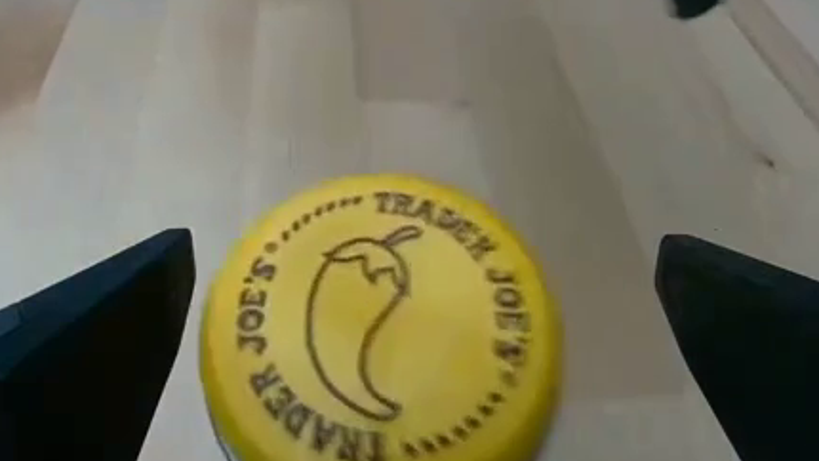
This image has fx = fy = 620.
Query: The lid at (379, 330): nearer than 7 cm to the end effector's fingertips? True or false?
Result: True
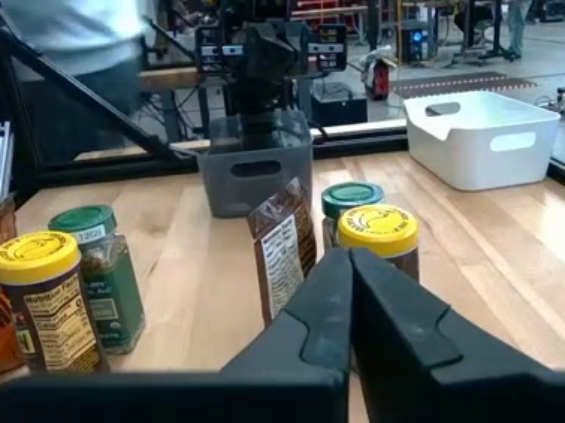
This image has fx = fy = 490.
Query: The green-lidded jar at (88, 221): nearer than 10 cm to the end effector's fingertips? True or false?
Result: False
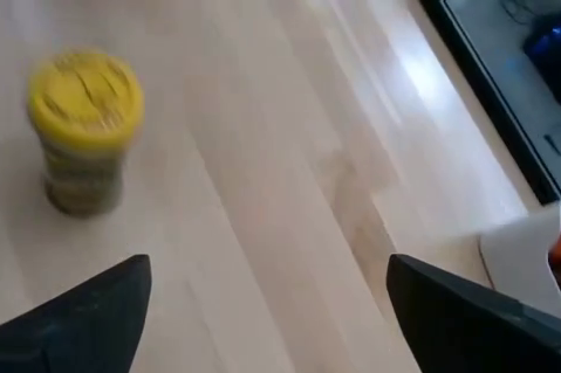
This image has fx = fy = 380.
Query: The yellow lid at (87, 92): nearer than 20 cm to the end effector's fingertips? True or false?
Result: True
